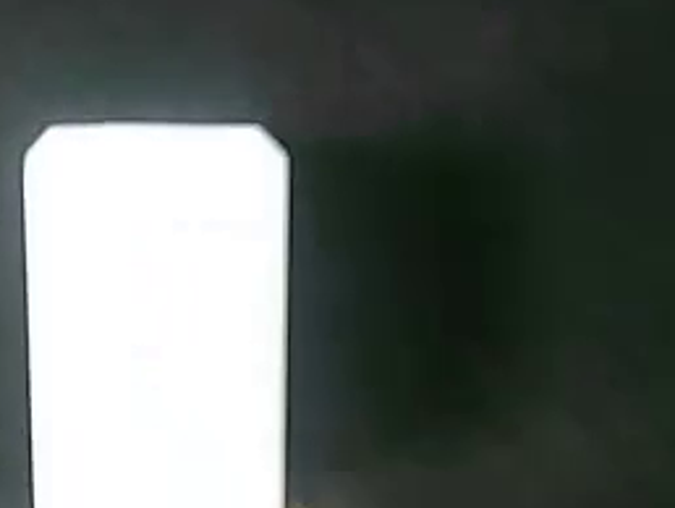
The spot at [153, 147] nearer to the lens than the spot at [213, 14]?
yep

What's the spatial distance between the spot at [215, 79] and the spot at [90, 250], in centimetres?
4 centimetres

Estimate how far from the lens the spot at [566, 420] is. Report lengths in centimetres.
15 centimetres

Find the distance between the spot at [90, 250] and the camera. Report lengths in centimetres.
10 centimetres

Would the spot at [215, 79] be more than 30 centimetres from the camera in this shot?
nope

